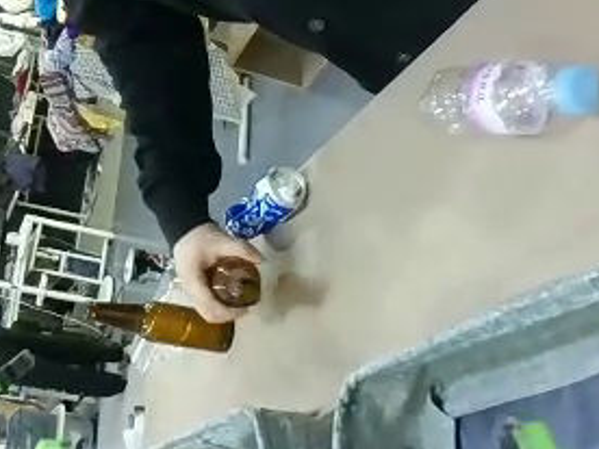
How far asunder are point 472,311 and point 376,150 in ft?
0.766

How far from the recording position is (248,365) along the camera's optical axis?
937mm

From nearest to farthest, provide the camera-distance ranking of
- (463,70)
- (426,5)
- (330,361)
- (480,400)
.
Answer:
(480,400) < (463,70) < (426,5) < (330,361)

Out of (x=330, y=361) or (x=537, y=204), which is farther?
(x=330, y=361)

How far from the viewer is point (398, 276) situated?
68.0cm

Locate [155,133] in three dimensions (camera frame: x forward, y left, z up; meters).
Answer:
(0.888, 0.167, 0.106)

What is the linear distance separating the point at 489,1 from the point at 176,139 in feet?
1.348

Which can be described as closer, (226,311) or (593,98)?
(593,98)

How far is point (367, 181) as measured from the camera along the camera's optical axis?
766 millimetres

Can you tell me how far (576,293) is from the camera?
1.264ft

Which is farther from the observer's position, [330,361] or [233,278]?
[233,278]

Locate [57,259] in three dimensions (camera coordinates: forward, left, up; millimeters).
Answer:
(4965, 1593, -229)

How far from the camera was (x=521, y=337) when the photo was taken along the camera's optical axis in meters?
0.451

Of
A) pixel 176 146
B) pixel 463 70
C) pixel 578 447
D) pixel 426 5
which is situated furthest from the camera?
pixel 176 146

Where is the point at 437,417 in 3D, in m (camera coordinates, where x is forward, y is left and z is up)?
(0.565, -0.103, -0.144)

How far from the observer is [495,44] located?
61.3cm

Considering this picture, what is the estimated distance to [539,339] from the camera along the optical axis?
45.5cm

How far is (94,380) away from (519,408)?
4042 millimetres

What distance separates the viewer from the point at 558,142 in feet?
1.730

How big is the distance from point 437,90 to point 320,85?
2383 millimetres

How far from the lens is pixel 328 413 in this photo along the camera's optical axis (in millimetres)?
701

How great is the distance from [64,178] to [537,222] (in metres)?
5.461

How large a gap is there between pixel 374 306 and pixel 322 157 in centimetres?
22.7
